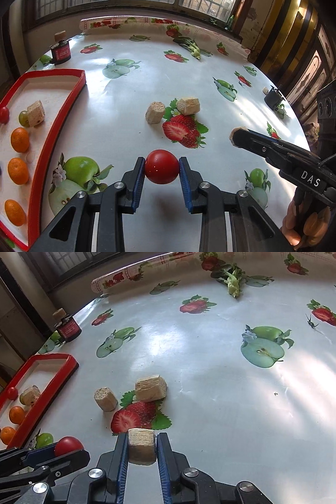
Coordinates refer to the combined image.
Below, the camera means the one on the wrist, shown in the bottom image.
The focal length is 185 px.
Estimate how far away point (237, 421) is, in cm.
15.8
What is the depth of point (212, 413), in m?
0.175
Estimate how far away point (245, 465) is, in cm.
12.9
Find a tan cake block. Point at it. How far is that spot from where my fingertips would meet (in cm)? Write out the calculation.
Where the fingertips would meet: at (142, 441), depth: about 12.9 cm
Tan cake block: at (142, 445), depth: about 11.5 cm
Ahead = object depth - fingertip depth = 11.5 - 12.9 = -1.4 cm
Right of the fingertips: about 0.0 cm
Down from the fingertips: about -0.1 cm
Straight-line distance = sqrt(ahead^2 + right^2 + down^2) = sqrt((-1.4)^2 + 0.0^2 + (-0.1)^2) = 1.4 cm
